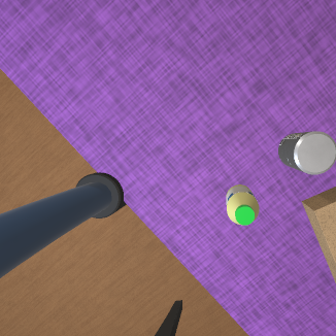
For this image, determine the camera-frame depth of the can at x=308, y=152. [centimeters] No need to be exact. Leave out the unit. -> 36
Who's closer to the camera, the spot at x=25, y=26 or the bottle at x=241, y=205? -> bottle at x=241, y=205
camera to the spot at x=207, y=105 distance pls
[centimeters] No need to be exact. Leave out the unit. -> 50
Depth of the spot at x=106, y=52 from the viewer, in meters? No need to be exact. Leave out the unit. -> 0.53
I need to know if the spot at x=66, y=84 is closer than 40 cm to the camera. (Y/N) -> N
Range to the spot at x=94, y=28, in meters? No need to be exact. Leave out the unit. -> 0.53
